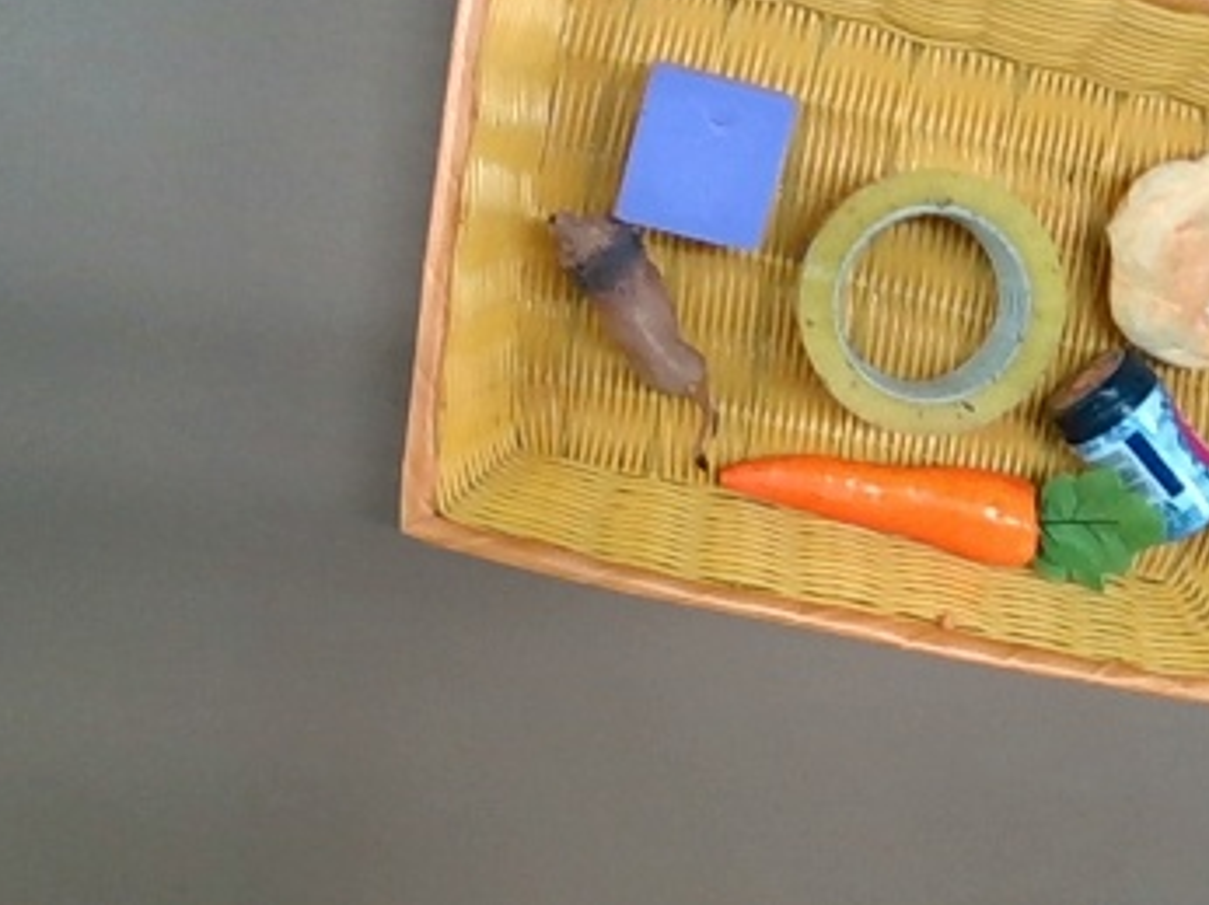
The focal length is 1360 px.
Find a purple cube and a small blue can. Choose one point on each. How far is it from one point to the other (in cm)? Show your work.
Purple cube: at (707, 158), depth ≈ 53.5 cm
Small blue can: at (1112, 410), depth ≈ 57.6 cm
Difference in the image plane ≈ 19.8 cm
Depth difference = 57.6 - 53.5 = 4.1 cm
Distance = √(difference in the image plane² + depth difference²) = √(19.8² + 4.1²) = 20.2 cm
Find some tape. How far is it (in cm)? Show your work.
Location: (994, 382)
Opposite edges: (798, 302), (1063, 302)
Size in pixels = 1063 - 798 = 265 px
Real size ≈ 11.1 cm
Distance = focal length · real size / size in pixels = 1360 · 11.1 / 265 = 57.0 cm
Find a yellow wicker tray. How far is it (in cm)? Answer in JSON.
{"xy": [1043, 71], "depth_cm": 58.8}
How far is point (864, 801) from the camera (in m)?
0.656
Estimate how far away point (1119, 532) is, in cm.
58.7
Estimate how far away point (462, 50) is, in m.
0.516
